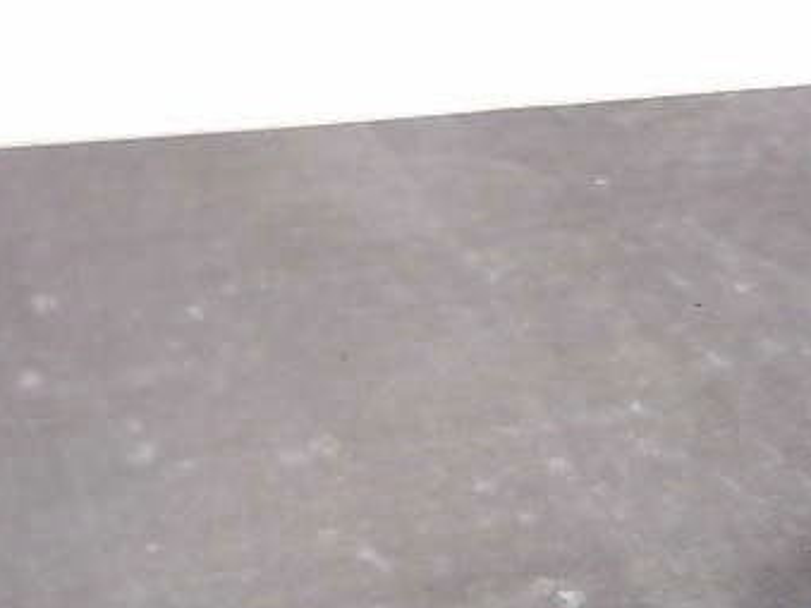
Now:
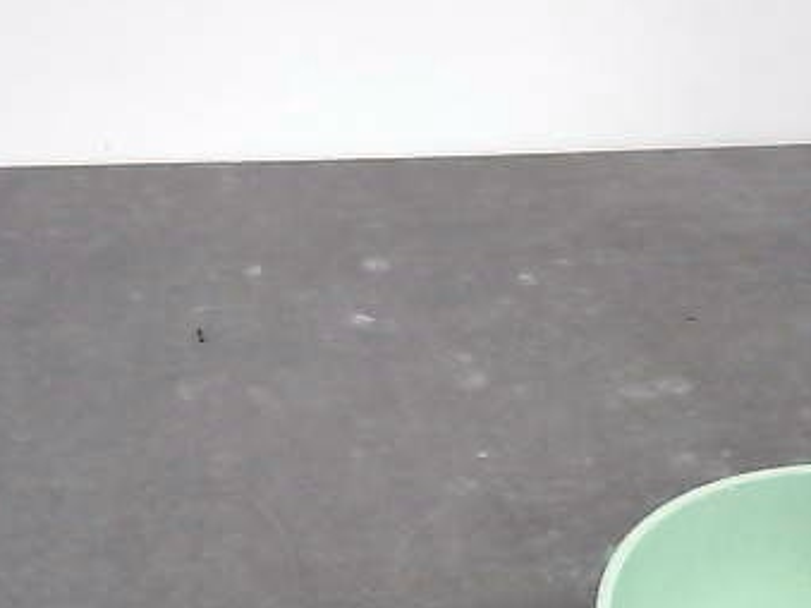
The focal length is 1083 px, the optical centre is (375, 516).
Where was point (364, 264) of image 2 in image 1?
[32, 302]
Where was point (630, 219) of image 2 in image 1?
[294, 225]
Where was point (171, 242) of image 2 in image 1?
out of view
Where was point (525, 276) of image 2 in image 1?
[193, 310]
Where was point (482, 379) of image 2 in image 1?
[150, 452]
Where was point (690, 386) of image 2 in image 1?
[339, 445]
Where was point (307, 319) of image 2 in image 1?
out of view
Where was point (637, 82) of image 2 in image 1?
[297, 60]
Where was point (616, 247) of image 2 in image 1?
[279, 266]
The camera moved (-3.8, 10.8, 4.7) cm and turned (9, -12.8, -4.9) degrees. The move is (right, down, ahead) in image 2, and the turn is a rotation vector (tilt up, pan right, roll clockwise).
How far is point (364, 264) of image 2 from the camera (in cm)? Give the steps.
In image 1: (32, 302)
Lens distortion: small
With the camera's turn undone = (32, 302) rotated by (-9, 12.8, 4.9) degrees = (300, 464)
Parallax in y = 464 − 264 = 200 px
Pixels from centre = 464 − 516 = -52 px
Depth = (focal length × move down − pixels from centre × move ahead) ÷ parallax = (1083 × 10.8 − (-52) × 4.7) ÷ 200 = (11696.4 − (-244.4)) ÷ 200 = 11940.8 ÷ 200 = 59.7 cm
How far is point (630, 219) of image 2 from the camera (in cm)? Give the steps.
In image 1: (294, 225)
Lens distortion: small
With the camera's turn undone = (294, 225) rotated by (-9, 12.8, 4.9) degrees = (554, 404)
Parallax in y = 404 − 219 = 185 px
Pixels from centre = 404 − 516 = -112 px
Depth = (focal length × move down − pixels from centre × move ahead) ÷ parallax = (1083 × 10.8 − (-112) × 4.7) ÷ 185 = (11696.4 − (-526.4)) ÷ 185 = 12222.8 ÷ 185 = 66.1 cm
